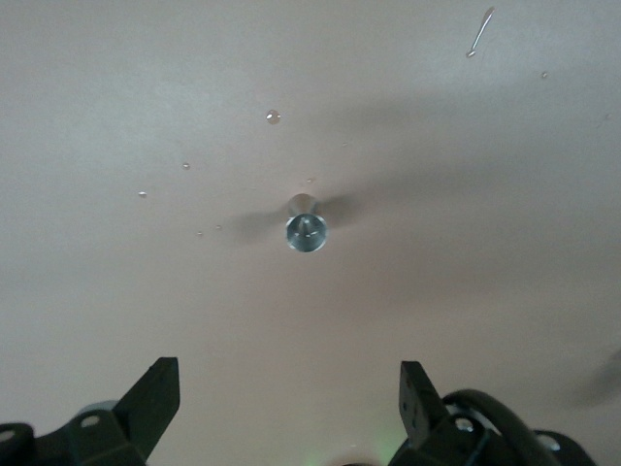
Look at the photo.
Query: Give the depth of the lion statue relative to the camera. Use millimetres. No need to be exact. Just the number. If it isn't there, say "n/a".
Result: n/a
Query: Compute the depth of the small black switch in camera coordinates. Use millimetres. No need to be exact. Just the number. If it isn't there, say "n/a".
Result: n/a
